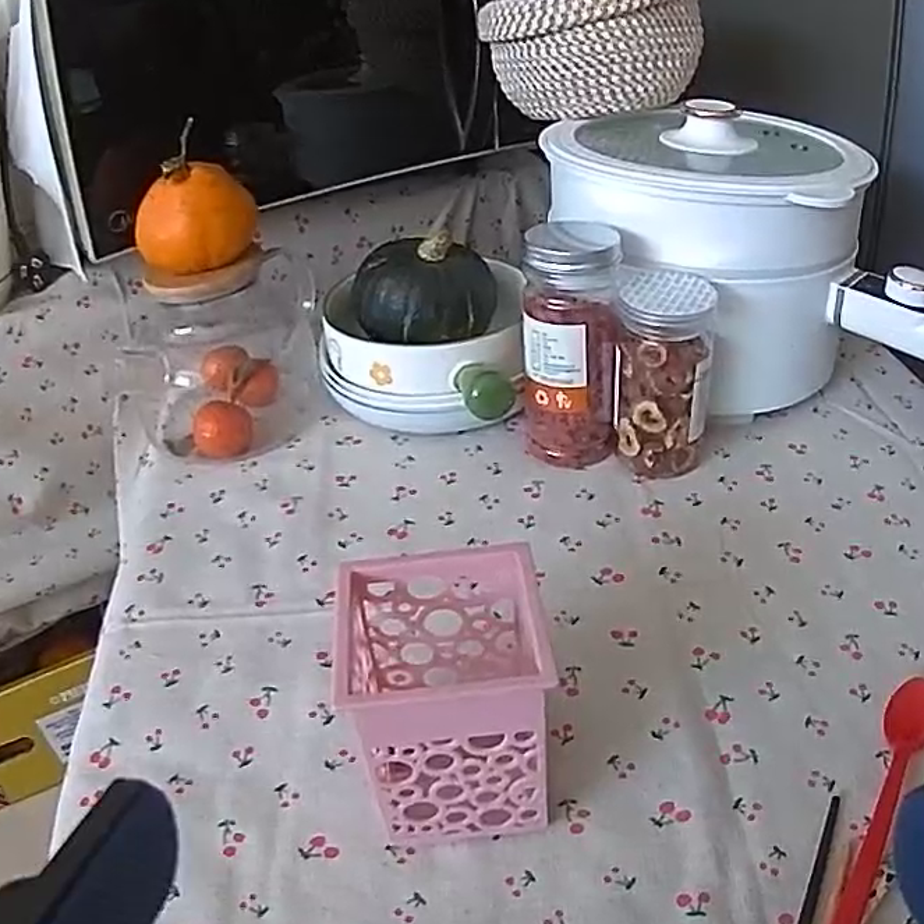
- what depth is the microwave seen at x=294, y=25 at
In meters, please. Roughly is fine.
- Maybe 0.55 m.
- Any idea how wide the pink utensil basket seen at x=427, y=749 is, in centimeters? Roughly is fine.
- It's about 7 cm across.
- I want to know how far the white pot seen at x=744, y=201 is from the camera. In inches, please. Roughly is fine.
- Roughly 18 in.
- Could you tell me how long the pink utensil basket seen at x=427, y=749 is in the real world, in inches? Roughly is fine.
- It's about 5 in long.
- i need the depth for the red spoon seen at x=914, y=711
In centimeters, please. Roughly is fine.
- About 38 cm from the camera.
